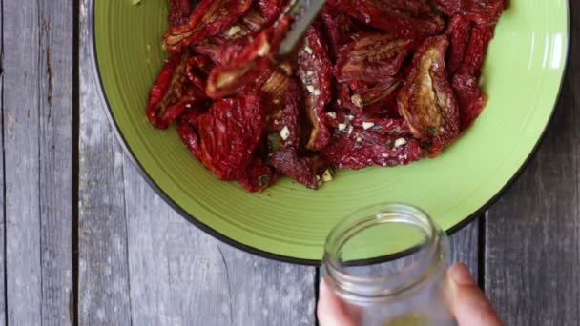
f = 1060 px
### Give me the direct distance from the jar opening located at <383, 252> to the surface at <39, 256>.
Straight line: 22.9 cm.

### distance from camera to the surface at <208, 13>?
It's roughly 55.6 cm from the lens.

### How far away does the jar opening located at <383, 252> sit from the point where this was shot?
Approximately 51.4 cm.

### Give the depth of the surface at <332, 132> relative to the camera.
Depth: 56.9 cm.

